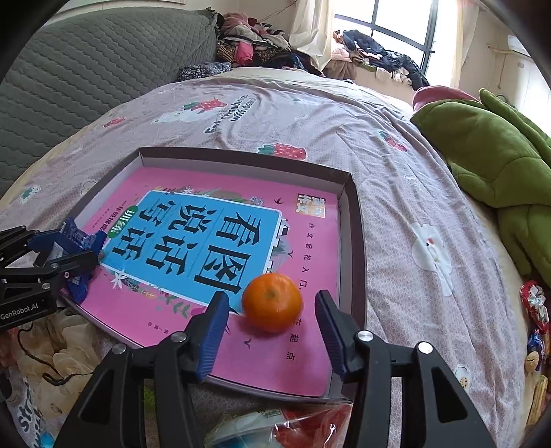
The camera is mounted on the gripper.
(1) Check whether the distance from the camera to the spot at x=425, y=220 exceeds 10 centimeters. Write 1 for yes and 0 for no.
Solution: 1
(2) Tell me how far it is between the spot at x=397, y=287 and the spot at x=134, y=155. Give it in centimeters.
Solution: Estimated: 36.8 centimeters.
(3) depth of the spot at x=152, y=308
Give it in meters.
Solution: Looks like 0.136 meters.
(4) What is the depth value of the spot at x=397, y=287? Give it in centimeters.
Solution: I'd say 16.6 centimeters.
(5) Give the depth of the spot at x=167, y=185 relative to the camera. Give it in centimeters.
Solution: Somewhere near 23.5 centimeters.
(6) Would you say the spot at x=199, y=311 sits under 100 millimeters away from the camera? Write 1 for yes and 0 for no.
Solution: 0
